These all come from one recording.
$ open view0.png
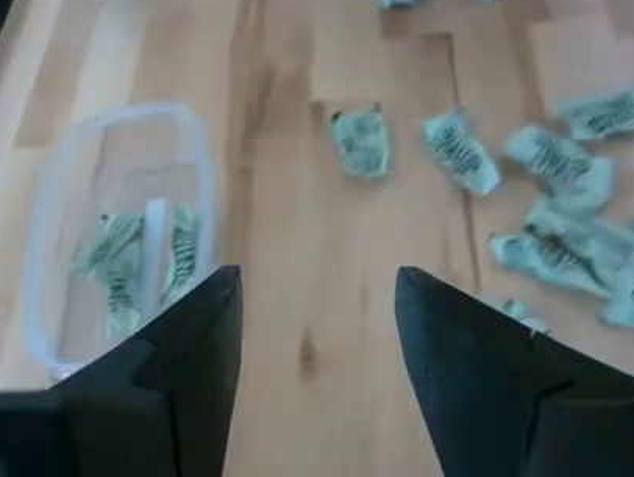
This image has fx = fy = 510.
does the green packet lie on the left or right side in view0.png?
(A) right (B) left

A

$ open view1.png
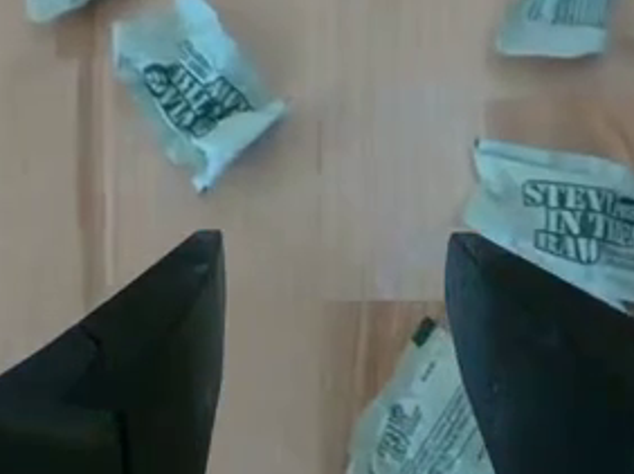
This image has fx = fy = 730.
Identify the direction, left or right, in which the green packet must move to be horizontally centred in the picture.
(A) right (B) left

A

